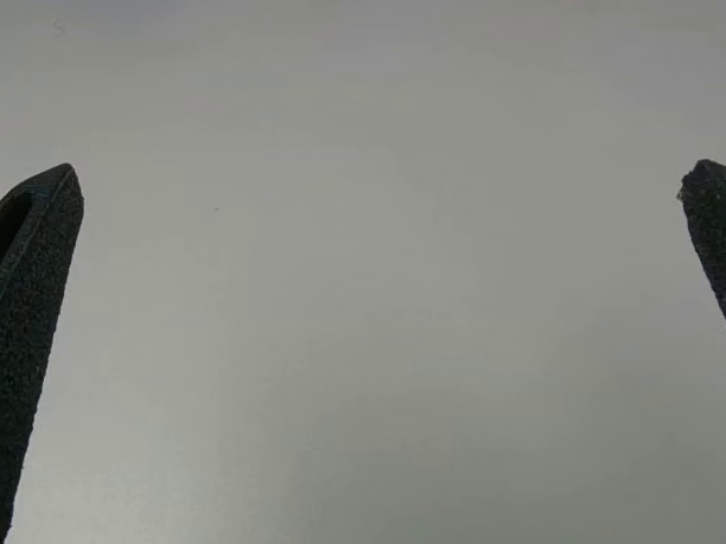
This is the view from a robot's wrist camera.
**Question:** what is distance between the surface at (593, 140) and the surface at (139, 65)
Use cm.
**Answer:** 23.4cm

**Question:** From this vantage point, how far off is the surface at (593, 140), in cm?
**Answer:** 34.8cm

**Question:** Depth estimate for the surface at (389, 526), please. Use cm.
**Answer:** 22.3cm

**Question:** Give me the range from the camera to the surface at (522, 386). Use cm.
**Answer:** 25.6cm

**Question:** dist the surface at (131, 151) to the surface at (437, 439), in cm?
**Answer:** 19.6cm

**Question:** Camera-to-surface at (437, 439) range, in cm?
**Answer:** 24.3cm

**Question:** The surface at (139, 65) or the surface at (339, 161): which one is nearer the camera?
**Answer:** the surface at (339, 161)

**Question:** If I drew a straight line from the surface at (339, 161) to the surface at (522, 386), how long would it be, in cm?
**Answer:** 13.4cm

